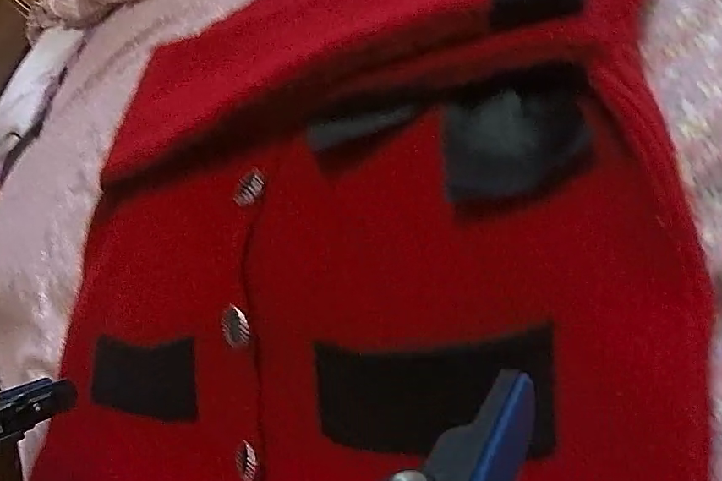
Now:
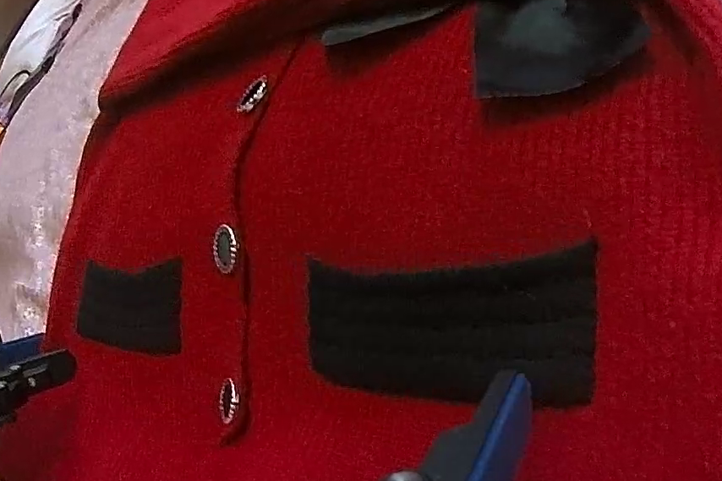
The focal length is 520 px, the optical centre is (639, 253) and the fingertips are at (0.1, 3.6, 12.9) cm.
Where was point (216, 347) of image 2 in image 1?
[232, 416]
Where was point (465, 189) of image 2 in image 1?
[443, 277]
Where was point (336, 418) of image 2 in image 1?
[346, 477]
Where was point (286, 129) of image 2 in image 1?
[282, 220]
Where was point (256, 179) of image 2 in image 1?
[259, 265]
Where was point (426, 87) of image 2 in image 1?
[404, 183]
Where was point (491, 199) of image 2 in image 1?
[465, 285]
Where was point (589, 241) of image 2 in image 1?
[547, 320]
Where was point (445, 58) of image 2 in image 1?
[418, 156]
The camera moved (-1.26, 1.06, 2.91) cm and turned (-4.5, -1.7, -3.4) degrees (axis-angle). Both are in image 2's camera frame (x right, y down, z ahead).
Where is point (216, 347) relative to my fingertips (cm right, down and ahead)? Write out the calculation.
In image 1: (232, 416)
Lens distortion: too large to triangulate
Depth ~ 16.5 cm
Right of the camera ~ -18.2 cm
Down from the camera ~ 4.0 cm
Offset = (right, down, depth) - fingertips = (-18.2, 4.0, 16.5) - (0.1, 3.6, 12.9) = (-18.3, 0.4, 3.6) cm
Between the fingers? no
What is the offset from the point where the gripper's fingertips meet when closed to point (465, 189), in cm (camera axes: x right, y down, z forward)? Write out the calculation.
In image 1: (443, 277)
Lens distortion: too large to triangulate
Depth ~ 15.6 cm
Right of the camera ~ -5.5 cm
Down from the camera ~ -2.0 cm
Offset = (right, down, depth) - fingertips = (-5.5, -2.0, 15.6) - (0.1, 3.6, 12.9) = (-5.6, -5.6, 2.7) cm
Between the fingers? no
